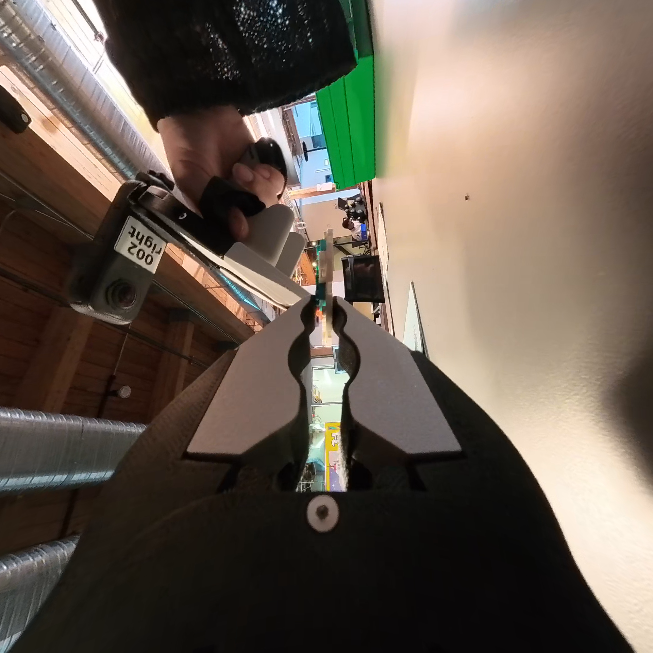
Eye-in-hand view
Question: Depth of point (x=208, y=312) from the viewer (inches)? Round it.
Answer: 149

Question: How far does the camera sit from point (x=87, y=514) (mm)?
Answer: 2464

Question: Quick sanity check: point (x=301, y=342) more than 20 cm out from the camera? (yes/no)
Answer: No

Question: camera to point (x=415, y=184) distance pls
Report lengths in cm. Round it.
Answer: 24

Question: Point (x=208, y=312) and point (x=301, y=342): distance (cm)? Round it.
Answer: 402

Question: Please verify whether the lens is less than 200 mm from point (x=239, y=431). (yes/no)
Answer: Yes

